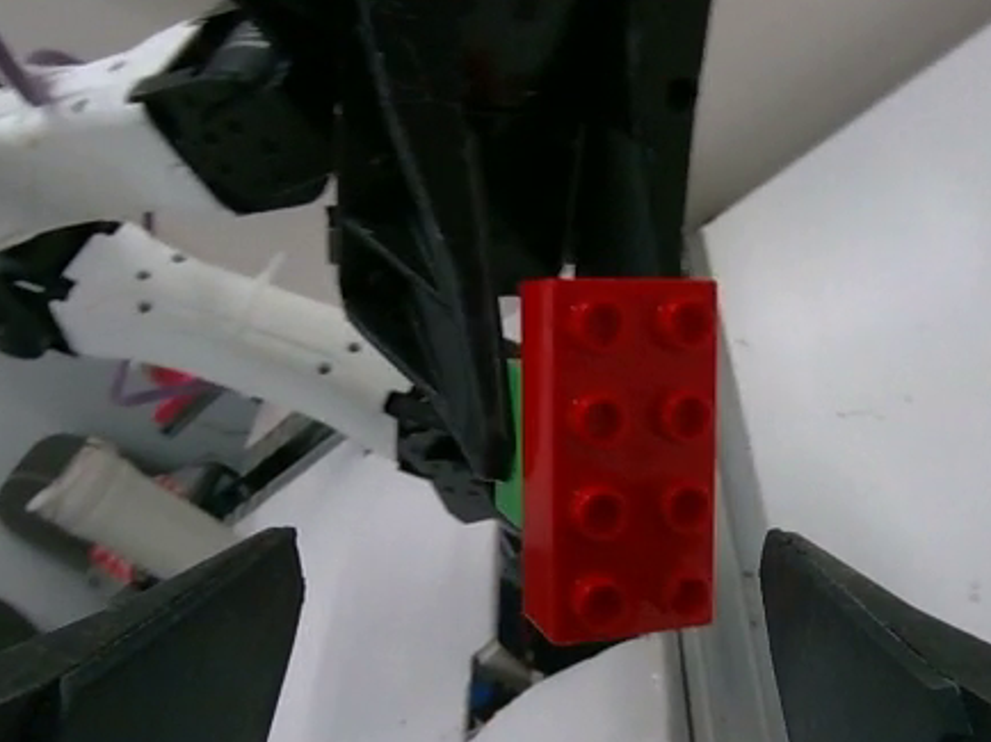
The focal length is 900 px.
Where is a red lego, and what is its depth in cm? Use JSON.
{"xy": [617, 350], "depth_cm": 15.2}
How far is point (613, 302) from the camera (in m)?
0.15
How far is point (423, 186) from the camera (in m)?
0.18
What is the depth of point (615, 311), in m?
0.15
